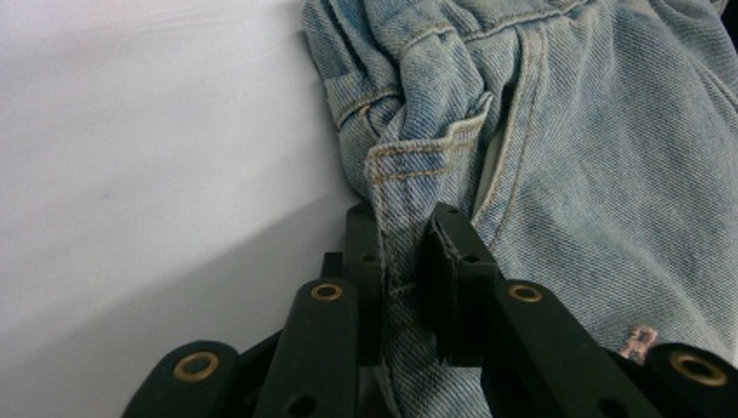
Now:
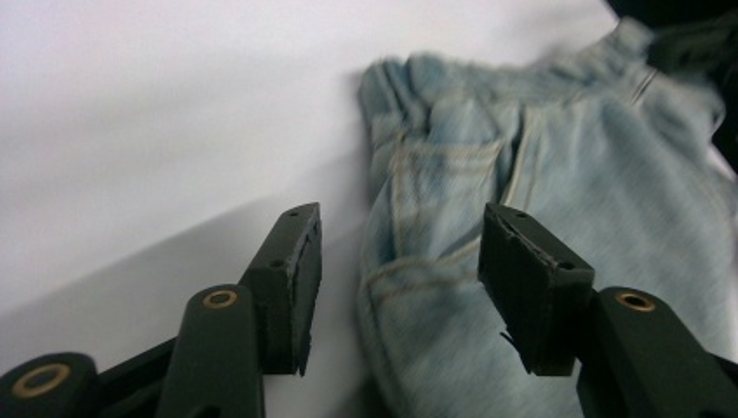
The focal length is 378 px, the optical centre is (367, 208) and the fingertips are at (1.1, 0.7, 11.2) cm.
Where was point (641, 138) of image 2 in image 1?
[661, 51]
